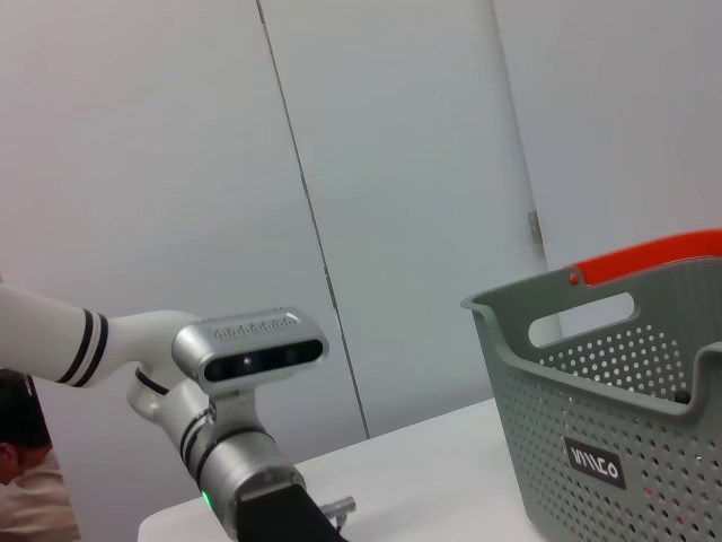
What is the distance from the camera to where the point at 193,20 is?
33.93 inches

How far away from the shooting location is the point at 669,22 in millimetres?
663

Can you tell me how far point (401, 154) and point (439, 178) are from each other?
6.3 centimetres

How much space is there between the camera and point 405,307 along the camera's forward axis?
941 mm

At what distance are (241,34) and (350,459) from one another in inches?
21.44

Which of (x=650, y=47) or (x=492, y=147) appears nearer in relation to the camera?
(x=650, y=47)

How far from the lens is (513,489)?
2.112 ft

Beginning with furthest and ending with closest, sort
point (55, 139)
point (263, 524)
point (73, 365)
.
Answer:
point (55, 139)
point (73, 365)
point (263, 524)

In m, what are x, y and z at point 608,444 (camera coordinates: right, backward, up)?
(0.144, -0.413, -0.102)

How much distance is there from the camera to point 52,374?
55.3 cm

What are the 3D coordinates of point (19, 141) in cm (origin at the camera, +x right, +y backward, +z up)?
(-42.5, -84.4, 16.2)

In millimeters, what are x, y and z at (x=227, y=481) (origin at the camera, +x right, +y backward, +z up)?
(-99, -484, -146)

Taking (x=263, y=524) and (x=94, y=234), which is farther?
(x=94, y=234)

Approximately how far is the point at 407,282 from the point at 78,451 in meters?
0.47

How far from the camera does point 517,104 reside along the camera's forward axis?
35.90 inches

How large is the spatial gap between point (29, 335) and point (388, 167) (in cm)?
52.0

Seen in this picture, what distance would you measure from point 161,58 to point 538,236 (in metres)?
0.54

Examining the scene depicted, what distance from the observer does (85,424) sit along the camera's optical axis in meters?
0.87

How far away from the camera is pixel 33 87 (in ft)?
2.76

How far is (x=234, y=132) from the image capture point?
34.76 inches

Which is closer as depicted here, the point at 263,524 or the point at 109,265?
the point at 263,524

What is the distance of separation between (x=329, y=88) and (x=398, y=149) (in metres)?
0.12

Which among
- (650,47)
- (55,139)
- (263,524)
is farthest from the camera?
(55,139)
